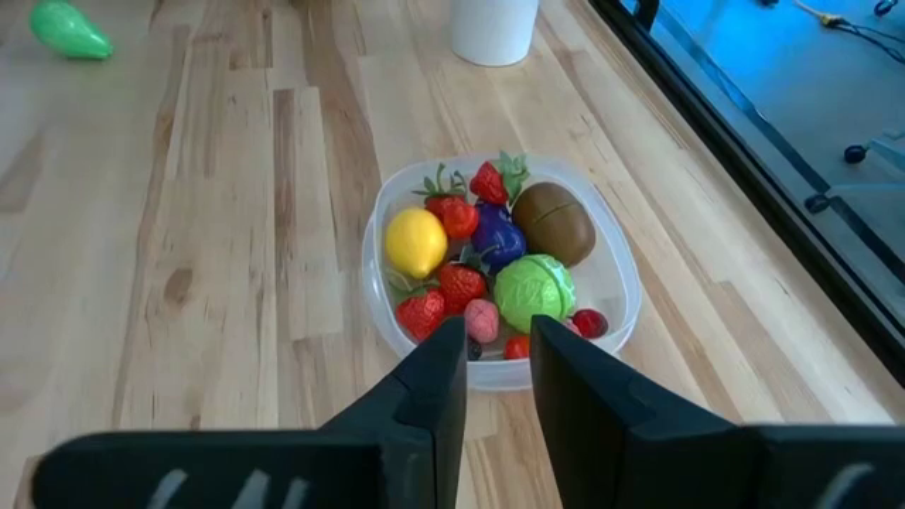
Operator: What distance separates the yellow lemon from the camera?
A) 167 mm
B) 305 mm
Robot: B) 305 mm
Operator: What is the longest measurement of the brown kiwi?
A) 130 mm
B) 16 mm
C) 32 mm
D) 65 mm
Robot: D) 65 mm
Operator: Estimate the real-world distance between the brown kiwi at pixel (553, 224) and the tupperware at pixel (620, 272).
A) 81 mm
B) 150 mm
Robot: A) 81 mm
Operator: width of the yellow lemon?
A) 43 mm
B) 125 mm
C) 73 mm
D) 25 mm
Robot: A) 43 mm
Operator: Does the brown kiwi measure wider than 68 mm across?
A) Yes
B) No
Robot: B) No
